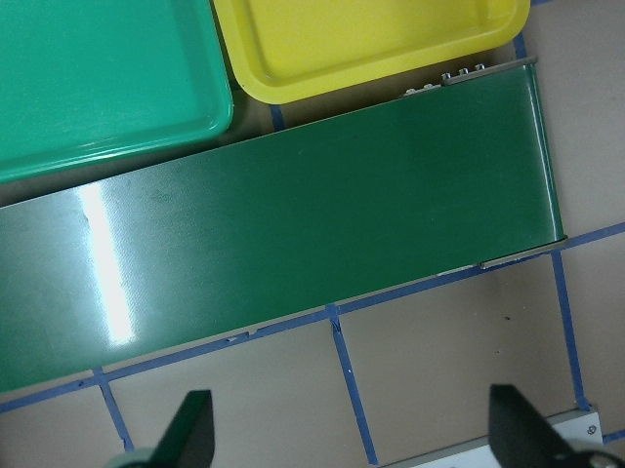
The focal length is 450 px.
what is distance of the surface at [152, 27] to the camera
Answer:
39.9 cm
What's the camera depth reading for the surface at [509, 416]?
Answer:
13.1 cm
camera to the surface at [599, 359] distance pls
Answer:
49.0 cm
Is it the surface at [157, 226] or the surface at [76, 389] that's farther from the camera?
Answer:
The surface at [76, 389]
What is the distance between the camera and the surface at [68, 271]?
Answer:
37.1 cm
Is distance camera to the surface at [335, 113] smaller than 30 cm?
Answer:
Nope
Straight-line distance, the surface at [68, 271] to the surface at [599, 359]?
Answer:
53.6 cm
